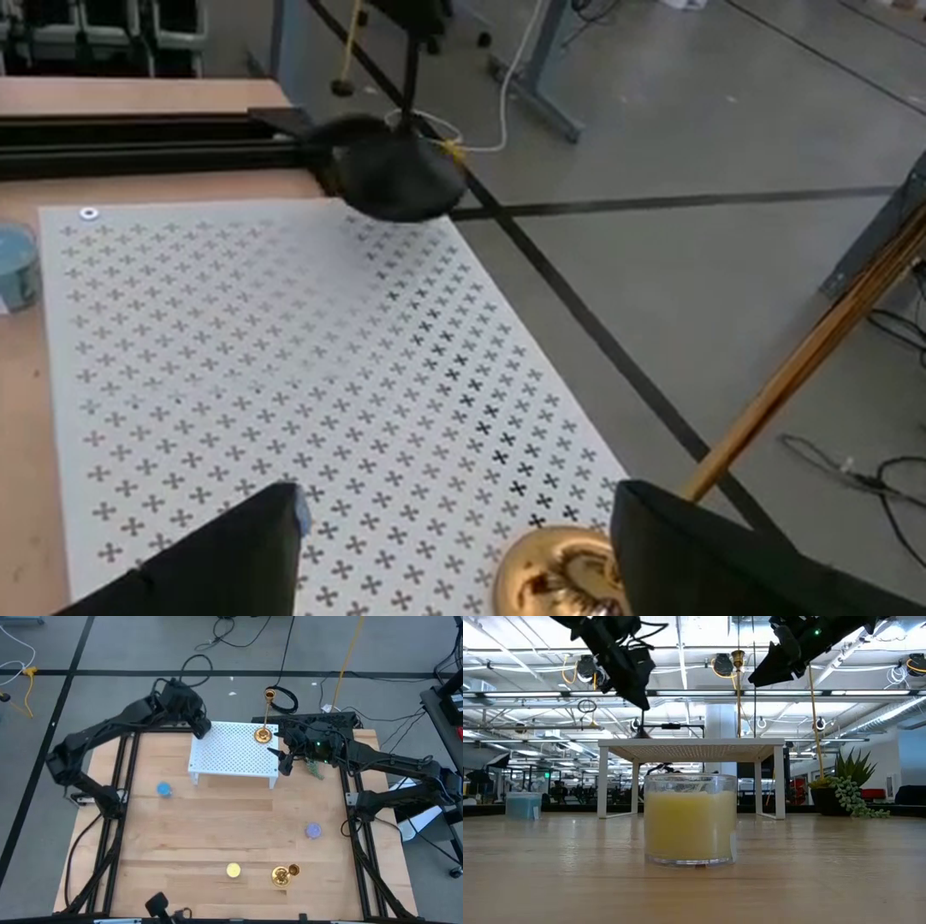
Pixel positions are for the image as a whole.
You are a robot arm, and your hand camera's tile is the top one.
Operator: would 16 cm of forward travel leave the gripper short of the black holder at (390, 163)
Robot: yes
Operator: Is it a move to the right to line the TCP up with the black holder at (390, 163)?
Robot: no
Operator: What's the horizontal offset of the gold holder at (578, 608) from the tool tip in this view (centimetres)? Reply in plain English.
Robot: The sideways correction needed to align the end effector with the gold holder at (578, 608) is 5.2 cm right.
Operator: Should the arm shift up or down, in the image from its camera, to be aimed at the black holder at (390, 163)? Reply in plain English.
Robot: To face the black holder at (390, 163) head-on, the arm should shift in its camera frame up.
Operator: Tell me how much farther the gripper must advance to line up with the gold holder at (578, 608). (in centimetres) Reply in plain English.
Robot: Measured along the approach axis, the fingertips are short of the gold holder at (578, 608) by 9.4 cm.
